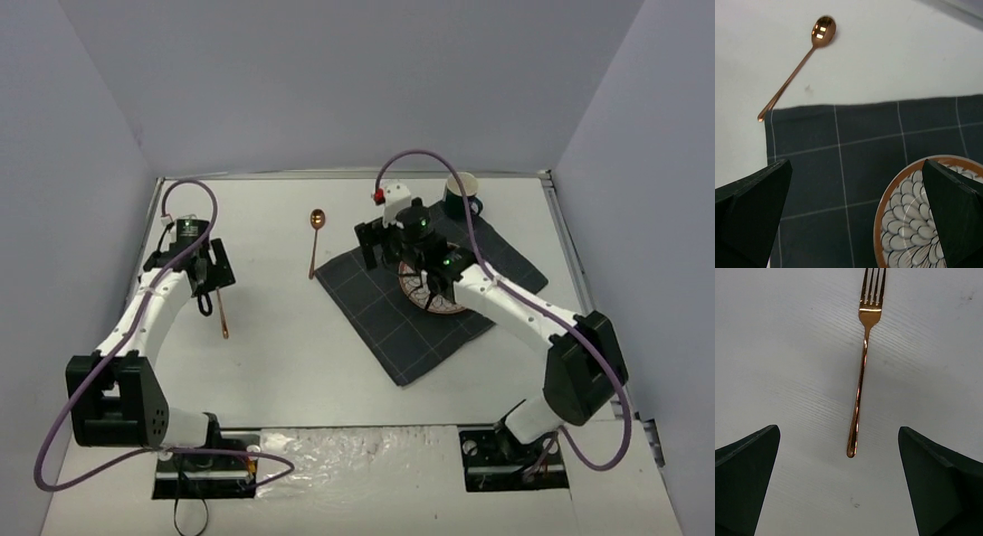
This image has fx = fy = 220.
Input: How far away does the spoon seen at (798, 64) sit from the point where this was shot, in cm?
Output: 37.0 centimeters
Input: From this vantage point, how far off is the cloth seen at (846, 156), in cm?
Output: 32.8 centimeters
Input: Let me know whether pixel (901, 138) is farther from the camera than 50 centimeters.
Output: no
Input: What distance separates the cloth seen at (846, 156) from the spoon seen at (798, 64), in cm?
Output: 17.6 centimeters
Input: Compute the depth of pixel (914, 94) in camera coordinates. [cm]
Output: 36.1 centimeters
